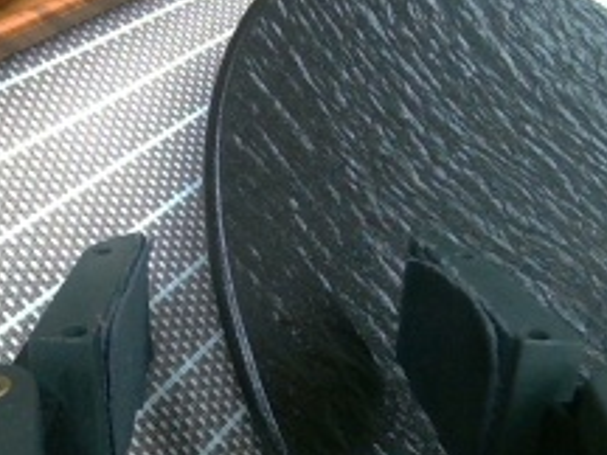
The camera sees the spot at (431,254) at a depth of 9.3 cm.
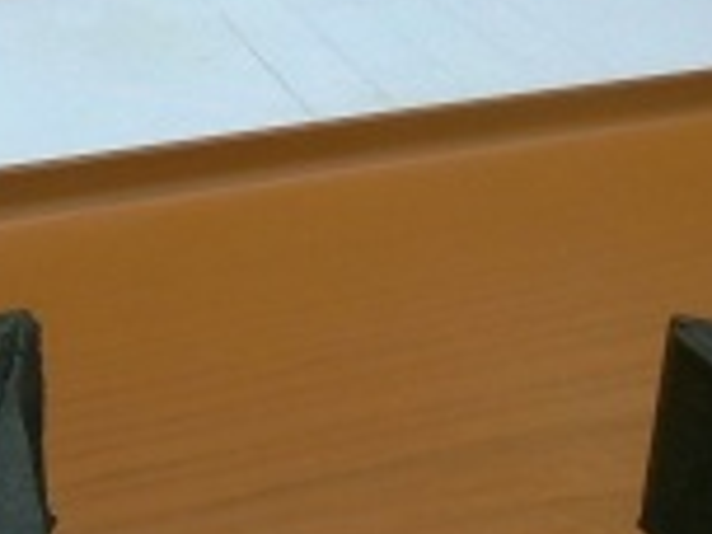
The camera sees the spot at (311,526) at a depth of 18.9 cm.
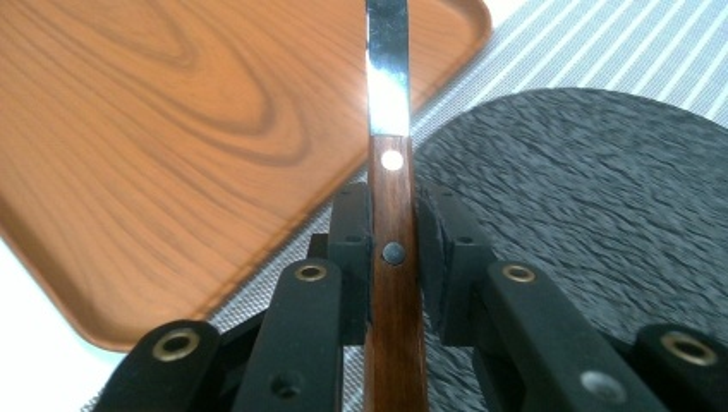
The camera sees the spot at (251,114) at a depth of 19.8 cm.
